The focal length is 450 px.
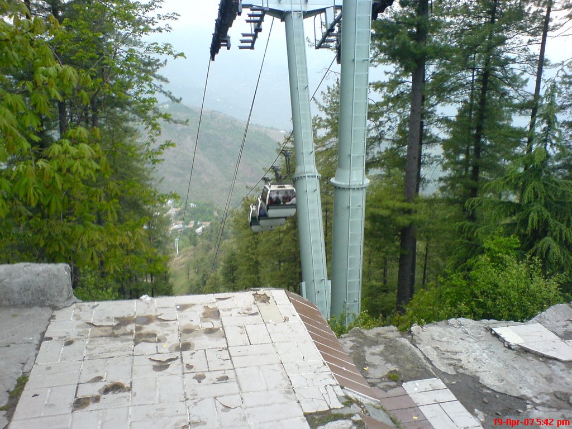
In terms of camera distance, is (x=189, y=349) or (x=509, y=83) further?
(x=509, y=83)

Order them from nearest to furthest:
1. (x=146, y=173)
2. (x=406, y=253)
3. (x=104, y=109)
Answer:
(x=104, y=109) → (x=406, y=253) → (x=146, y=173)

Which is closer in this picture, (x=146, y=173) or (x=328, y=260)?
(x=328, y=260)

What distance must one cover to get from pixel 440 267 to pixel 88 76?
16762 mm

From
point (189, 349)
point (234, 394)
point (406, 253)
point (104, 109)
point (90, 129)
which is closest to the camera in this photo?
point (234, 394)

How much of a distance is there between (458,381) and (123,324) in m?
3.60

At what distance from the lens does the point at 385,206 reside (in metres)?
14.5

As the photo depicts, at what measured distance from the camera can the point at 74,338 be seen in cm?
422

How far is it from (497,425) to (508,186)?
638 centimetres

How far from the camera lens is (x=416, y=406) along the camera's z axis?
4512 mm

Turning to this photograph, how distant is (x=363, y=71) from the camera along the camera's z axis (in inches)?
340

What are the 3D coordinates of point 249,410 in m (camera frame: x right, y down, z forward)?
(-0.26, 1.41, 3.27)

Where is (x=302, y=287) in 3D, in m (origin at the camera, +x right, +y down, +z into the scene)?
(0.38, 1.67, 10.35)

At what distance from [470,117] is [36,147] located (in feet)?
45.6

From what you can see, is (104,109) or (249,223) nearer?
(104,109)

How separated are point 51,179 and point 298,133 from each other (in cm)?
583

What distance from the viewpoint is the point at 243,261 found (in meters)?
24.3

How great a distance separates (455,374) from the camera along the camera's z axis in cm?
509

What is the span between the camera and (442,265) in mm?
19844

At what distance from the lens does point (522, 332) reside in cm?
591

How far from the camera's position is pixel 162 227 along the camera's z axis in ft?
90.9

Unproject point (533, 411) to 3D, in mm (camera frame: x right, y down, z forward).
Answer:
(2440, 1943, 4488)

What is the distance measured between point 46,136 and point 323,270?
27.6 feet
